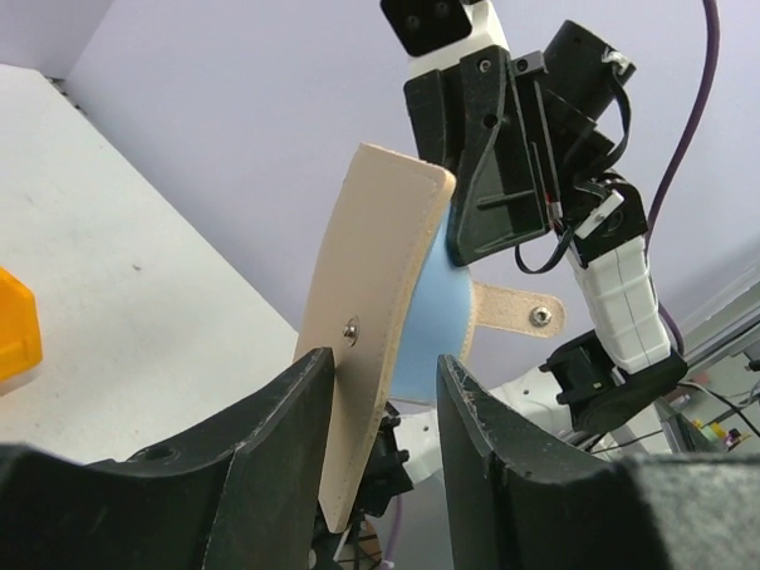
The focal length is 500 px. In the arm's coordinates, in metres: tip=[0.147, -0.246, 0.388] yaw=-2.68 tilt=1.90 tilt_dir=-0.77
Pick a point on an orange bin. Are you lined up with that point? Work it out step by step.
Orange bin: pixel (20, 339)
Where the gripper would land if it went straight down: (372, 372)
Offset right in the image ≈ -0.147 m
Offset up in the image ≈ 0.244 m
Image right, in the arm's axes = (cos(yaw), sin(yaw)) = (cos(-2.68), sin(-2.68)) = (-0.895, -0.445)
Image up, in the arm's axes = (-sin(yaw), cos(yaw)) = (0.445, -0.895)
Move = offset right · image right + offset up · image up = -0.147 · (-0.895, -0.445) + 0.244 · (0.445, -0.895) = (0.240, -0.153) m
New position = tip + move = (0.147, -0.246) + (0.240, -0.153) = (0.387, -0.399) m
Length of the move = √(0.240² + (-0.153)²) = 0.285 m
Lined up (within 0.02 m)? 0.285 ≥ 0.02, so no
